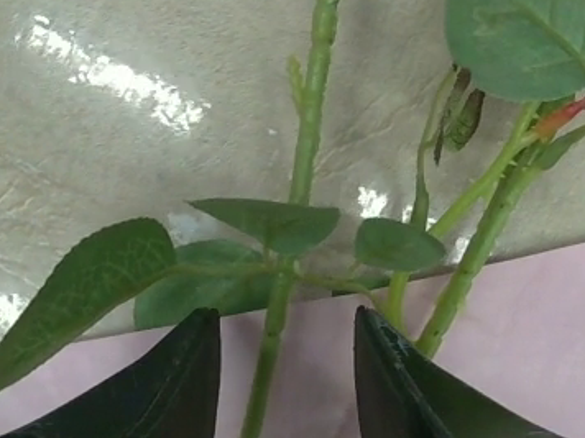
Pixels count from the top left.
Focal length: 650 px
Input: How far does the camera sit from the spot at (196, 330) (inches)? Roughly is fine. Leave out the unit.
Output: 5
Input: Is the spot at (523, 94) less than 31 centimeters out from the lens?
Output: Yes
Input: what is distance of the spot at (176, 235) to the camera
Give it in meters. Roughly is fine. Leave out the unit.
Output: 0.17
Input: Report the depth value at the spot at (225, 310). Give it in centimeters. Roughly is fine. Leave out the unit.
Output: 16
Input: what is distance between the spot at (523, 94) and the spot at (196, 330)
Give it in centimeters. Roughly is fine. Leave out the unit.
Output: 8
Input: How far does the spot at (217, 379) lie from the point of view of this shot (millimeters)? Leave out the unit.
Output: 137
